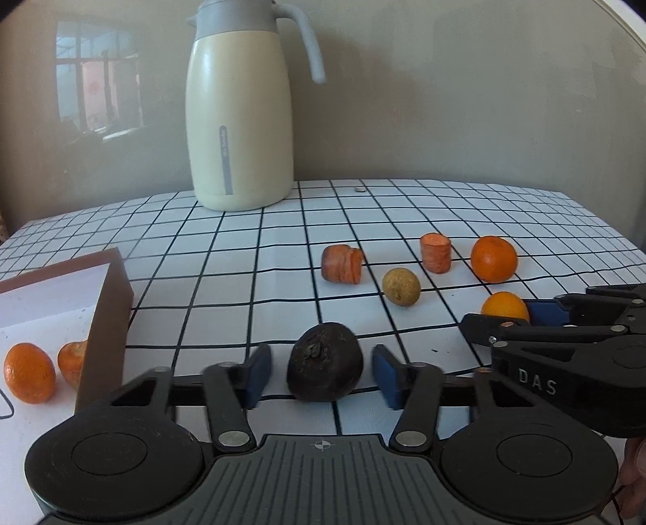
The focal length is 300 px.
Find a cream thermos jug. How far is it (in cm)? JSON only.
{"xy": [238, 121], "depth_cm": 28.4}
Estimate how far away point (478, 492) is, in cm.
4.1
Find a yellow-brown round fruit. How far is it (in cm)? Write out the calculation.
Position in the image: (401, 287)
Edge pixels: (387, 272), (416, 301)
Span in the image = √((416 - 387)² + (301 - 272)²) = 41 px
Physical span ≈ 2.9 cm
Depth = focal length · physical span / span in the image = 300 · 2.9 / 41 = 21.2 cm
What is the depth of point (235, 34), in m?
0.23
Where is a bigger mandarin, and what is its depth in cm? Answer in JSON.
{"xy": [493, 259], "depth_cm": 21.7}
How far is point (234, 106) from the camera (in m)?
0.27
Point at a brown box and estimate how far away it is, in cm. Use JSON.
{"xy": [109, 323], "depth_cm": 15.1}
